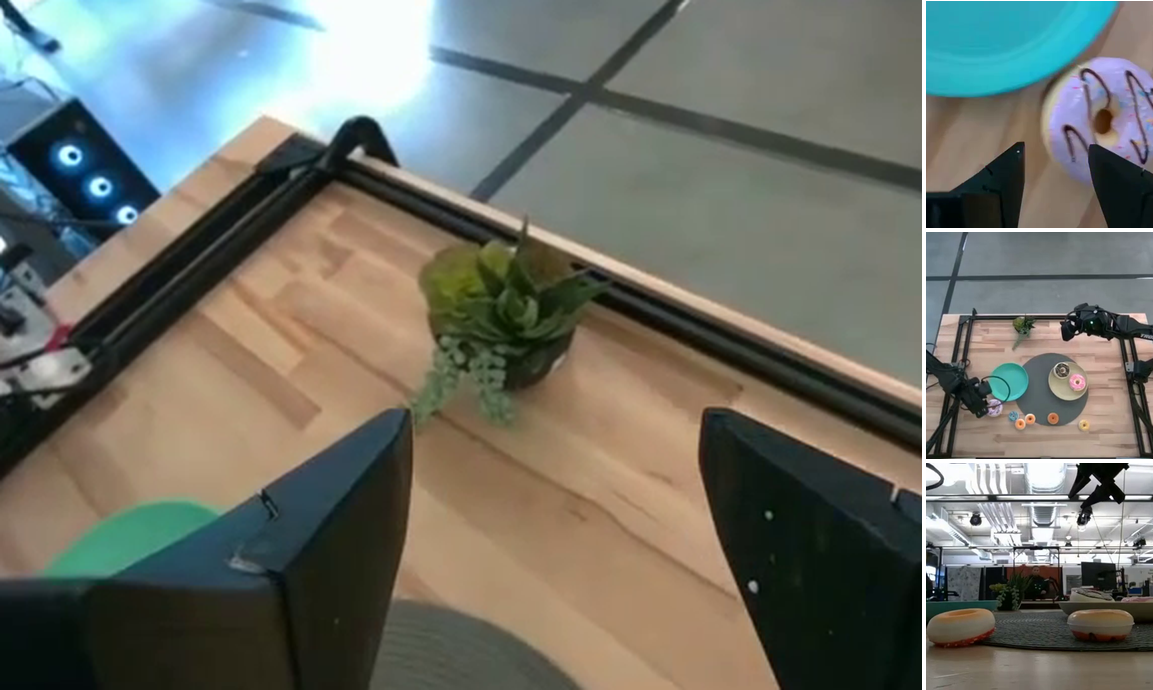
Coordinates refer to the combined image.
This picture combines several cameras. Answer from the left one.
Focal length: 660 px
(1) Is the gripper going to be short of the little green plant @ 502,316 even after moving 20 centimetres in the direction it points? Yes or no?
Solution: Yes.
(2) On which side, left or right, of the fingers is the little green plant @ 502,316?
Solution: Left!
